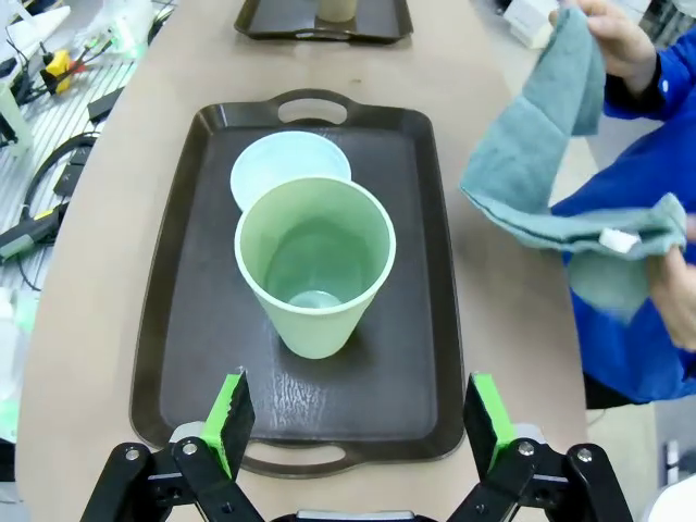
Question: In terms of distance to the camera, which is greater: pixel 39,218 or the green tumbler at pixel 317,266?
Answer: pixel 39,218

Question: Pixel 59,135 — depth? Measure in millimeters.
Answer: 625 mm

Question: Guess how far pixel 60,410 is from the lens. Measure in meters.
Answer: 0.299 m

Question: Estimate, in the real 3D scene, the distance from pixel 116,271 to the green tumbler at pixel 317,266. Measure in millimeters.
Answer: 225 mm

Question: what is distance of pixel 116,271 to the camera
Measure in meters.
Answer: 0.367 m

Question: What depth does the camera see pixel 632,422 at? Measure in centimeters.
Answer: 118.5 cm

